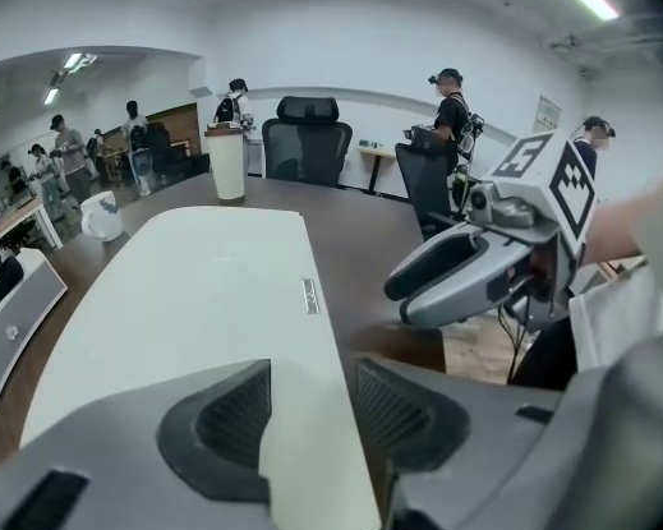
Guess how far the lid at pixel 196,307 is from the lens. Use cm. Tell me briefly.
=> About 11.6 centimeters from the camera.
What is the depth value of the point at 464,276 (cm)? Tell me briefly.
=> Approximately 11.9 centimeters.
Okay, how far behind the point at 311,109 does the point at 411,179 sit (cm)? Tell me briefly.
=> I'd say 15.2 centimeters.
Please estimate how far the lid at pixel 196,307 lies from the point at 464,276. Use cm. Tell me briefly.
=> 18.7 centimeters or so.
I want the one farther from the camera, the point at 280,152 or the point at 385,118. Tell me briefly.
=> The point at 385,118, it's more distant.
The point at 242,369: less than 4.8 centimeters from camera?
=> no
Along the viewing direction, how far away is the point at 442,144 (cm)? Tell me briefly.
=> 109.6 centimeters or so.
